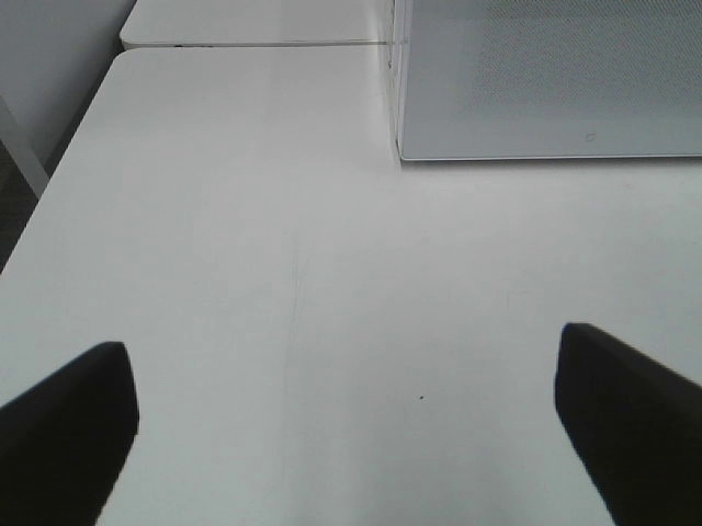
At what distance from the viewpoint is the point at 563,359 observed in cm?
11.9

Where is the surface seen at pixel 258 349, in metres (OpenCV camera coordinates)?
(-0.065, 0.079, 0.387)

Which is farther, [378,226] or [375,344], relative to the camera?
[378,226]

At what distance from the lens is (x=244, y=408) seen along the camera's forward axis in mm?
358

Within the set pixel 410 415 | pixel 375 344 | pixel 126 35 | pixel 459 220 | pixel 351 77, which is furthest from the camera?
pixel 126 35

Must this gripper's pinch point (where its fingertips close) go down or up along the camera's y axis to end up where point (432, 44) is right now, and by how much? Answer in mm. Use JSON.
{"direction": "up", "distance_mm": 178}

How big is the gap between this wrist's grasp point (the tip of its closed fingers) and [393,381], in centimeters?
25.7

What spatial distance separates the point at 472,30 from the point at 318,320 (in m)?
0.243

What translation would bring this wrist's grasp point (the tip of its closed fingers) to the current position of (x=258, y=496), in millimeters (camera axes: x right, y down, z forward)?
(-53, 120, 199)

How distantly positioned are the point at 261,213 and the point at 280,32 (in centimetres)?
32.4

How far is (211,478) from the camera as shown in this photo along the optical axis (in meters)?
0.328

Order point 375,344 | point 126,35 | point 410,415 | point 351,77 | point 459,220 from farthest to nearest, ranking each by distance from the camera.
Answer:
point 126,35 > point 351,77 > point 459,220 > point 375,344 > point 410,415

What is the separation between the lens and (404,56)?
0.439m

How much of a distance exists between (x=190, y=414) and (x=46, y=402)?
28.4 centimetres

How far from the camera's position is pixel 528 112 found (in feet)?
1.498

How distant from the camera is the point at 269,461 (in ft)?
1.095

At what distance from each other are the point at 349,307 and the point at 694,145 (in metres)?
0.341

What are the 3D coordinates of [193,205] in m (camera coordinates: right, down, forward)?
(-0.140, -0.030, 0.488)

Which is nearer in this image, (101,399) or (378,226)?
(101,399)

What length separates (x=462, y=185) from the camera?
492 millimetres

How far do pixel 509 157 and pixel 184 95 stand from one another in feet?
1.173

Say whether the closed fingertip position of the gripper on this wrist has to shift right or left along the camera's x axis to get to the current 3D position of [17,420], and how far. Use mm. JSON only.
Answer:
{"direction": "left", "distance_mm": 52}

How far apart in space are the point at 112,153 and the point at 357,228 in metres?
0.265

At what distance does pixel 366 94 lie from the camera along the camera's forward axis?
59.5 centimetres

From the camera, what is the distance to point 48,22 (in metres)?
0.581

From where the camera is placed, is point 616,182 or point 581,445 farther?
point 616,182

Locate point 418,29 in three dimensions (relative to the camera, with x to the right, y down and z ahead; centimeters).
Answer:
(5.2, -15.7, 40.8)
